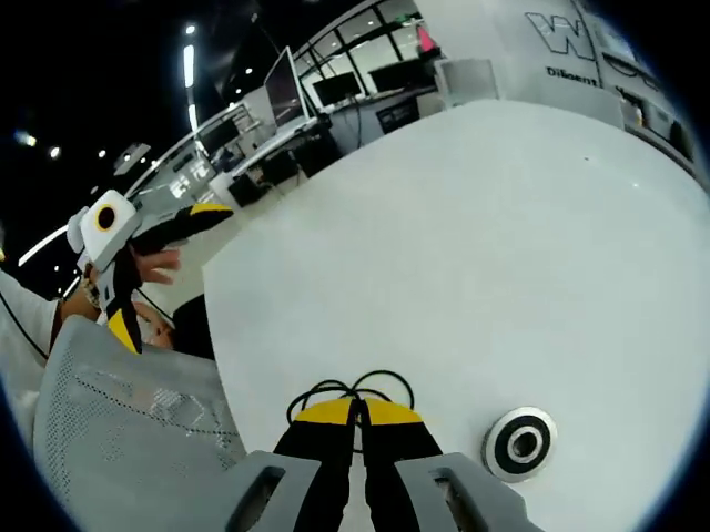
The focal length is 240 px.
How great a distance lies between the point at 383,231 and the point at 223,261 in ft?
0.989

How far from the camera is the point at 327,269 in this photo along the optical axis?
24.4 centimetres

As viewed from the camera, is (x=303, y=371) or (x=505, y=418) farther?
(x=303, y=371)

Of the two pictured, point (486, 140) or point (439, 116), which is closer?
point (486, 140)

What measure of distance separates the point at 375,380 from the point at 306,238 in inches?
8.49

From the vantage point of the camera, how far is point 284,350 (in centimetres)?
19.3

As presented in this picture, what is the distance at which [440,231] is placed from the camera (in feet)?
0.724

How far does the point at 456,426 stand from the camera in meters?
0.109

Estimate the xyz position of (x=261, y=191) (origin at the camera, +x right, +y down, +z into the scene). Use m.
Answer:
(-1.535, -1.444, 3.307)

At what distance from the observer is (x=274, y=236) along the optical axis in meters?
0.353

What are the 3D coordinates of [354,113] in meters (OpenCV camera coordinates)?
(-0.030, -1.440, 1.630)

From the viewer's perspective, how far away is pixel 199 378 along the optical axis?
0.640 ft

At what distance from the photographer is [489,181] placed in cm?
25.0

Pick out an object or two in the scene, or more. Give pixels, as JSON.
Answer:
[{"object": "ring", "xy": [503, 447]}]

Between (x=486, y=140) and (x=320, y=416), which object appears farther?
(x=486, y=140)

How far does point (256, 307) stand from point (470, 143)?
451mm

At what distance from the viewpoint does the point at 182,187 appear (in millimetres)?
3580

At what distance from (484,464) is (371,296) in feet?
0.508
